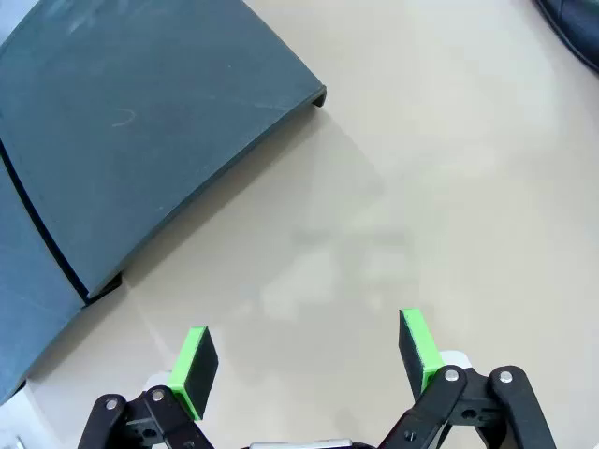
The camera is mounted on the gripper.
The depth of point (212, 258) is 10.2 inches.
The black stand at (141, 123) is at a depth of 7.7 inches.
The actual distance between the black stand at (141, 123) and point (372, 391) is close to 9.7 inches.
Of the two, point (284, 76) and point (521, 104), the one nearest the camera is point (284, 76).
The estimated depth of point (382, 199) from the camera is 9.5 inches.
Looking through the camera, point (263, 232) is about 10.0 inches away.
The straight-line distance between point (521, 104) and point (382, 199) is 6.0 inches.
